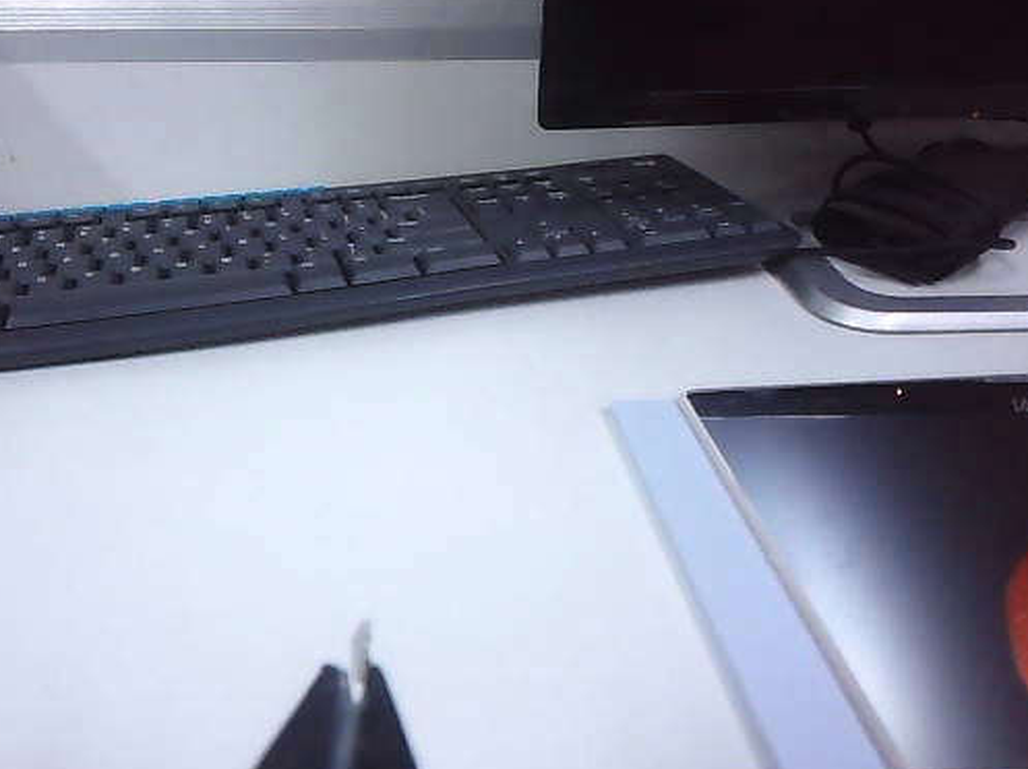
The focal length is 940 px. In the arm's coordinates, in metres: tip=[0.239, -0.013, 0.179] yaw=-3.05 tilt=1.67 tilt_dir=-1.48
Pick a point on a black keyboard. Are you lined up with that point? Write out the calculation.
Black keyboard: at (19, 290)
Going straight down, the gripper lands: below the image
Gap right in the image ≈ -0.172 m
Gap up in the image ≈ 0.299 m
Image right, in the arm's axes = (cos(yaw), sin(yaw)) = (cos(-3.05), sin(-3.05)) = (-0.996, -0.091)
Image up, in the arm's axes = (-sin(yaw), cos(yaw)) = (0.091, -0.996)
Move = gap right · image right + gap up · image up = -0.172 · (-0.996, -0.091) + 0.299 · (0.091, -0.996) = (0.199, -0.282) m
Goal = tip + move = (0.239, -0.013) + (0.199, -0.282) = (0.438, -0.295) m
Length of the move = √(0.199² + (-0.282)²) = 0.345 m
Lined up (within 0.02 m)? 0.345 ≥ 0.02, so no
